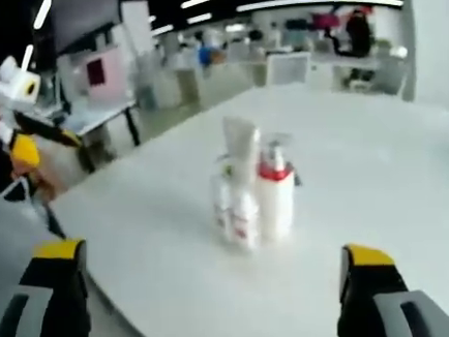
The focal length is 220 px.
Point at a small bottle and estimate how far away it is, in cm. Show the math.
Position in the image: (244, 206)
Endpoints: (232, 219), (258, 219)
Span in the image = 258 - 232 = 26 px
Physical span ≈ 3.3 cm
Depth = focal length × physical span / span in the image = 220 × 3.3 / 26 = 27.9 cm
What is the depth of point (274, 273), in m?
0.25
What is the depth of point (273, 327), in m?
0.18
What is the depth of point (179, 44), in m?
4.45
